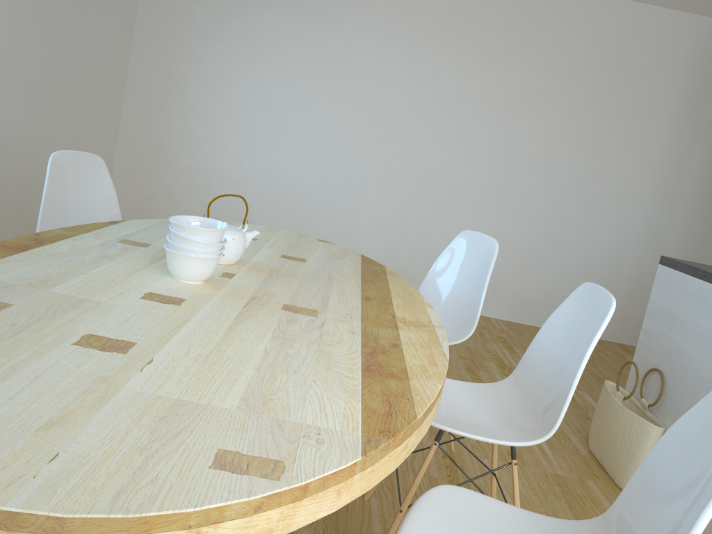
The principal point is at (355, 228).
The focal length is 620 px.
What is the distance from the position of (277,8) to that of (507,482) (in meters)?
3.85

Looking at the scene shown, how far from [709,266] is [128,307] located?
2.50 metres

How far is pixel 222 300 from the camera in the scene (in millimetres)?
1482

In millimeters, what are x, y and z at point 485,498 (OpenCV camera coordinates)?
(277, 579, 1317)

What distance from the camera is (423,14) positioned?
15.9 ft

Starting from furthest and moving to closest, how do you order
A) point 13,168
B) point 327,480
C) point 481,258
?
point 13,168
point 481,258
point 327,480

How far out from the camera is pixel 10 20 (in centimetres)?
325

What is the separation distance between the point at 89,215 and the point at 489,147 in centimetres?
326

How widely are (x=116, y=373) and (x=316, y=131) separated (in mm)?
4121

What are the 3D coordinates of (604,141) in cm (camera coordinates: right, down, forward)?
(200, -70, 496)

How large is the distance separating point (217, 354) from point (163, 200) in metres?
4.15

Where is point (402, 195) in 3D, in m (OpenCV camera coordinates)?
(0.38, -0.26, 5.02)

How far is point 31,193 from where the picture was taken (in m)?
3.81

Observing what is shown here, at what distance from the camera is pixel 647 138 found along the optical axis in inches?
195

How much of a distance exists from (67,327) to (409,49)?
419 cm

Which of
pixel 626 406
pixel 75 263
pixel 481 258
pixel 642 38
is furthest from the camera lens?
pixel 642 38

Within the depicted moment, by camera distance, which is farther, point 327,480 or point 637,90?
point 637,90

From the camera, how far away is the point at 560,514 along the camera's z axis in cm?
224

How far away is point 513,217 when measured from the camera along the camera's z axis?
5.04 m

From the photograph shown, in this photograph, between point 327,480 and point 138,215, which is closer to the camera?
point 327,480

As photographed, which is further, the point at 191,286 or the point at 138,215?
the point at 138,215

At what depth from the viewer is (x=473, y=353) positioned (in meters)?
4.02

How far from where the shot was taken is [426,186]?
16.5ft
